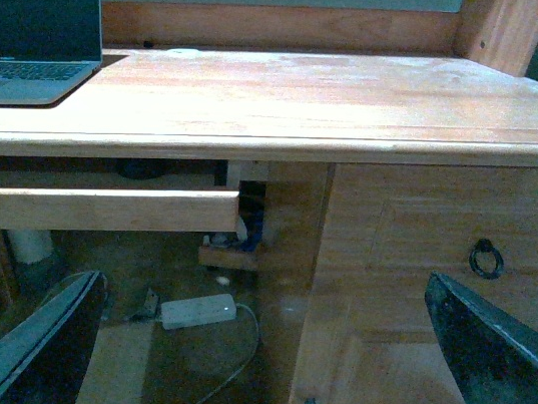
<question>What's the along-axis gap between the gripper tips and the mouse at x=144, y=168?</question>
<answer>27.8 cm</answer>
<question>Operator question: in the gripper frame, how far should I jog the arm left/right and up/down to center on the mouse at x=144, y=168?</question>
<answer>left 8.7 cm, then down 10.6 cm</answer>
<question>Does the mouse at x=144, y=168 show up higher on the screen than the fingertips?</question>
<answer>yes</answer>
